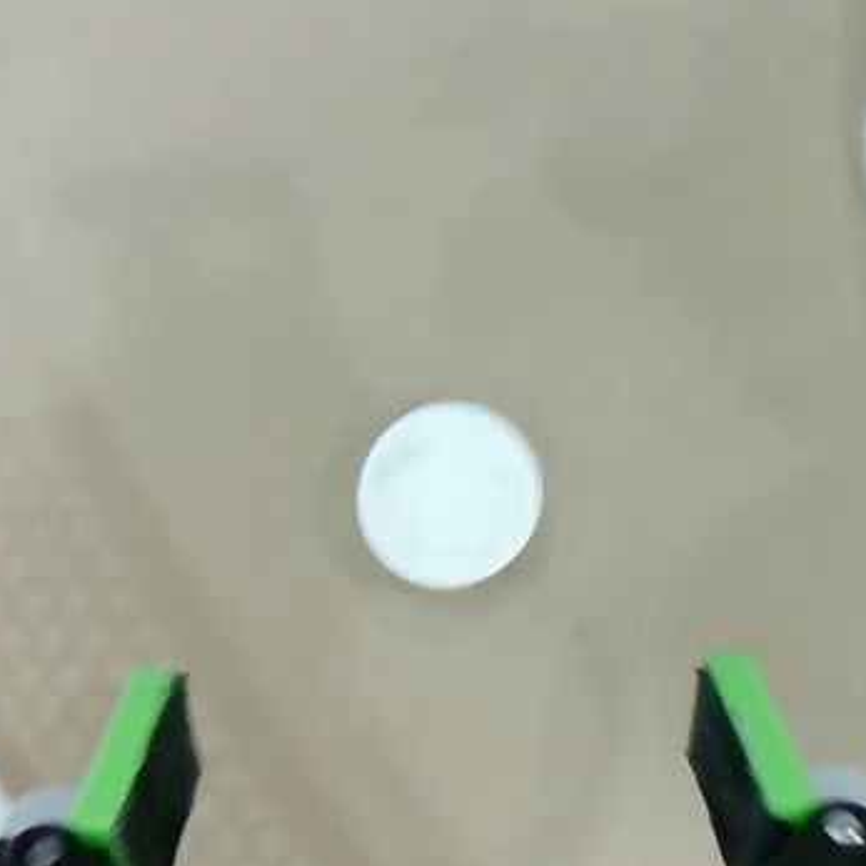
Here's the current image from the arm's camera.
| the small white round cap at 450,495 breadth | 5.5 centimeters |
| the small white round cap at 450,495 distance from lens | 26.5 centimeters |
